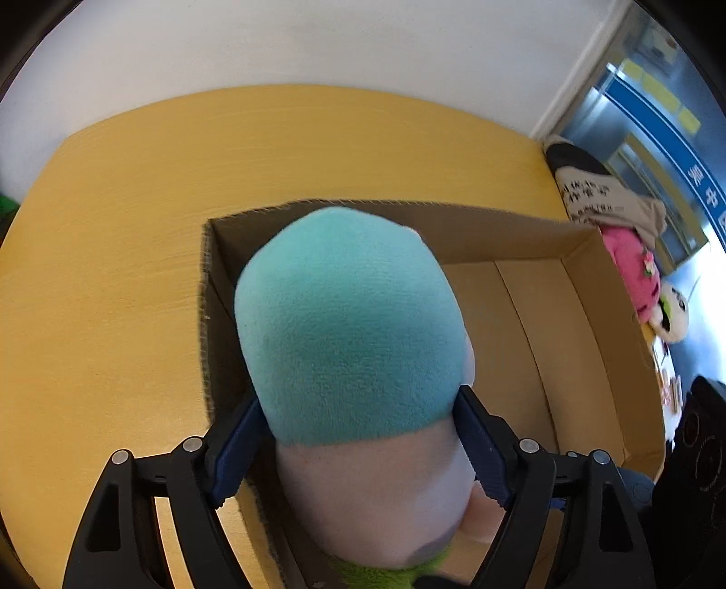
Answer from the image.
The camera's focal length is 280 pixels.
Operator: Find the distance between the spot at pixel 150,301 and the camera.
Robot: 19.1 cm
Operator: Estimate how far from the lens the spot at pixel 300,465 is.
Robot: 9.2 cm
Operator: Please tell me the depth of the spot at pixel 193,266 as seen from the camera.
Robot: 21.5 cm
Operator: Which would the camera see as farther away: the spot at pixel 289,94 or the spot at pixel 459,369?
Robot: the spot at pixel 289,94
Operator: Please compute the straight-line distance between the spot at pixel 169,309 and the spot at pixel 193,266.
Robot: 4.6 cm
